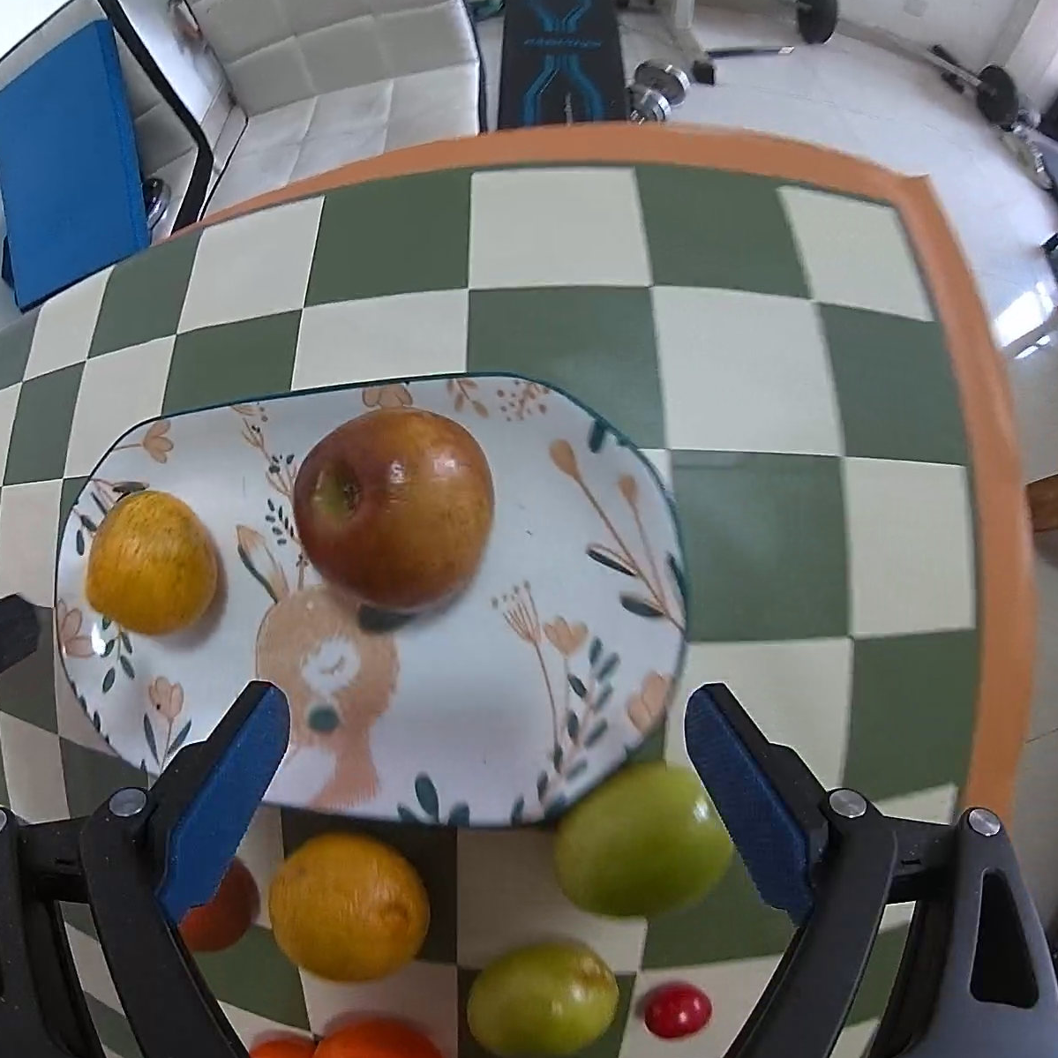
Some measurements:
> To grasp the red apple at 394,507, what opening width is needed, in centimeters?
6.2 centimeters
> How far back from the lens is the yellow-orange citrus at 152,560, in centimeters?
16.8 centimeters
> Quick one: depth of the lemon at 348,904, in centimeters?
14.8 centimeters
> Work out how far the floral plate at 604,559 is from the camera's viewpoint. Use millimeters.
187 millimeters
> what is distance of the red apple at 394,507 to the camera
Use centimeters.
14.6 centimeters
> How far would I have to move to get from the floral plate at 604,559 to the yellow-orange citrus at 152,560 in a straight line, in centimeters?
16.2 centimeters
